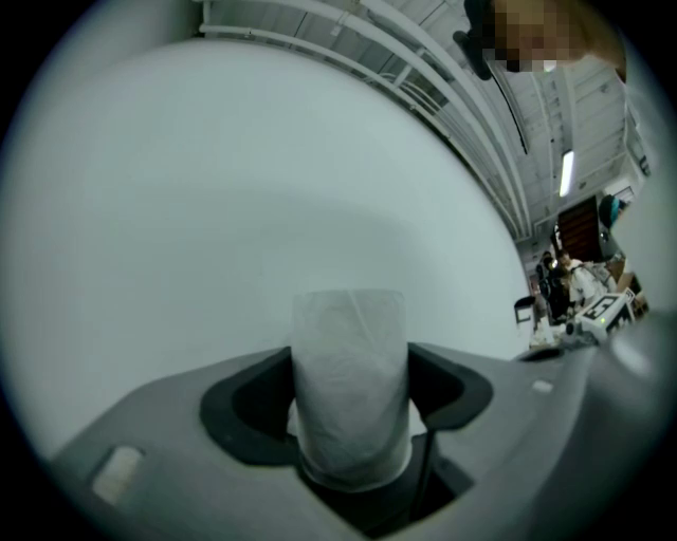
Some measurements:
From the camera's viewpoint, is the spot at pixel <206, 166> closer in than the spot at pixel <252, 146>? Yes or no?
Yes.
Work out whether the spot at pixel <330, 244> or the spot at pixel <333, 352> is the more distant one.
The spot at pixel <330, 244>.
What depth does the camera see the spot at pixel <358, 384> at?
Around 8.0 centimetres.
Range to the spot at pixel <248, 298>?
Around 13.0 centimetres.
